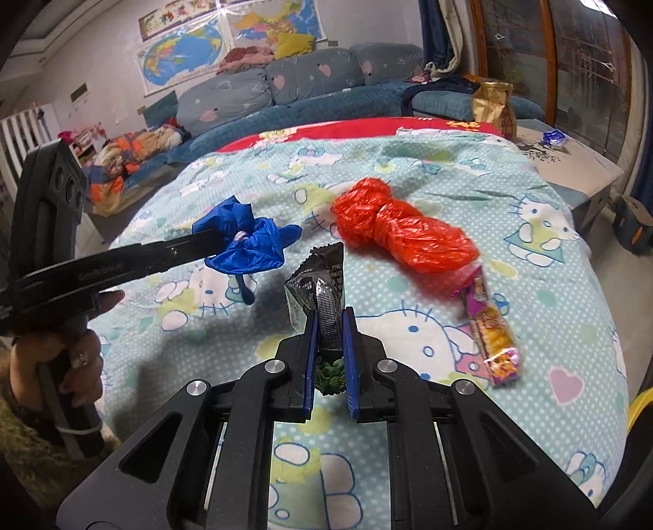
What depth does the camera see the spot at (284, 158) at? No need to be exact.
~17 inches
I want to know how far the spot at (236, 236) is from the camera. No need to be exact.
~7 inches
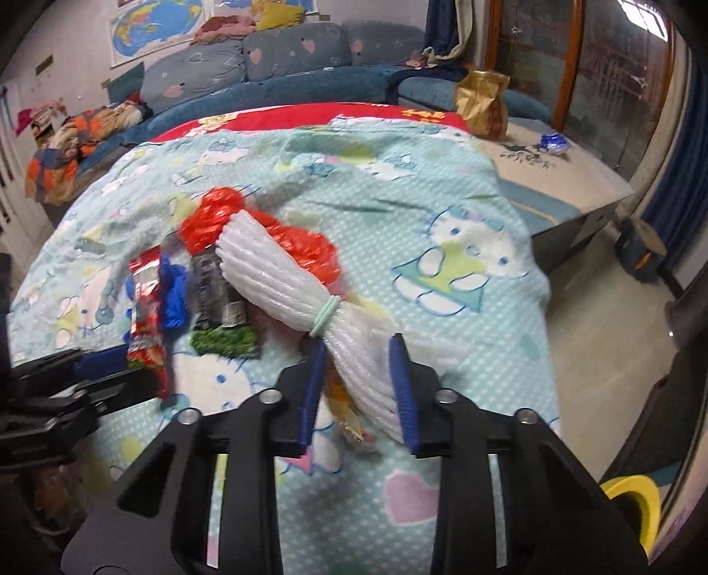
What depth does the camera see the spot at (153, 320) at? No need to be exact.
~6 inches
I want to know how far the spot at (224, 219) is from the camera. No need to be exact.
~7 inches
